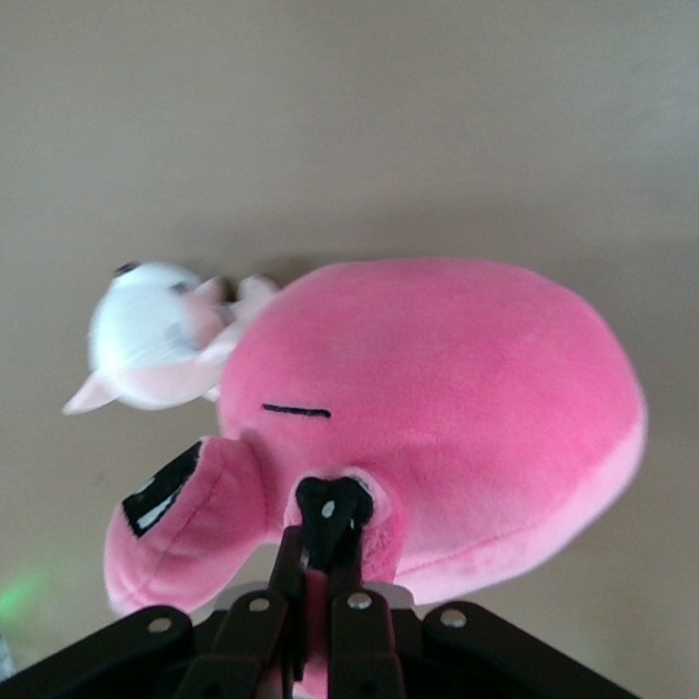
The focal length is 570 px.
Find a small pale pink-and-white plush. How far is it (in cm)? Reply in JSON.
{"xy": [163, 334], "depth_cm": 40.4}
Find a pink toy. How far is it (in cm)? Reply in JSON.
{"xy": [465, 386], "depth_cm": 20.1}
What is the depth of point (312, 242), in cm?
51.1
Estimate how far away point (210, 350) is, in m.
0.408
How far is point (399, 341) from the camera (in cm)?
21.4
